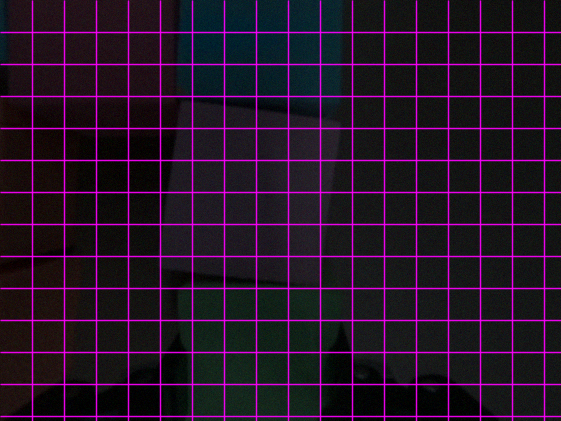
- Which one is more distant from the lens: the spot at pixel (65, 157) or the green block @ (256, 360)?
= spot at pixel (65, 157)
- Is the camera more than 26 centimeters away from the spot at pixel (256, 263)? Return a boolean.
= false
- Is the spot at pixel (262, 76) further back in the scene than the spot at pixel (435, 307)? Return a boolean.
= false
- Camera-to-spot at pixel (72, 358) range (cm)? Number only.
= 19.4
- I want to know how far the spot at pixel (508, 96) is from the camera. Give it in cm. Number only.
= 19.9
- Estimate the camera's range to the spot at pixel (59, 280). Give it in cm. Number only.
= 17.6
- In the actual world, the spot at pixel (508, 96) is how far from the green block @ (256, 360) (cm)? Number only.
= 18.6
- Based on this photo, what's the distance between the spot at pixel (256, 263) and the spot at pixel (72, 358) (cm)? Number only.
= 12.7
